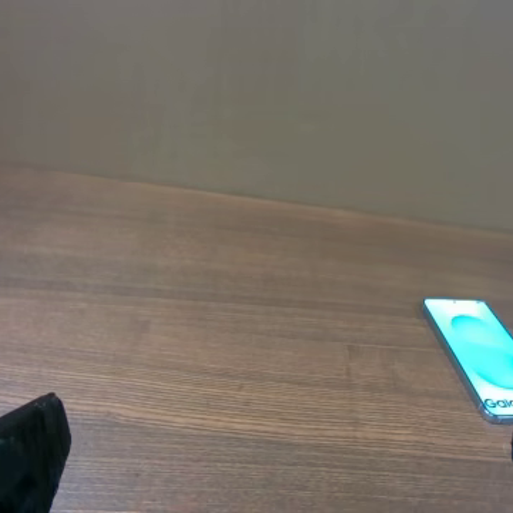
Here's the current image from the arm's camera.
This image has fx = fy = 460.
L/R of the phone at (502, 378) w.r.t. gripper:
right
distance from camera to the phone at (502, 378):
37 cm
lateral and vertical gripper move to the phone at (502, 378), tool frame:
16 cm right; 18 cm down
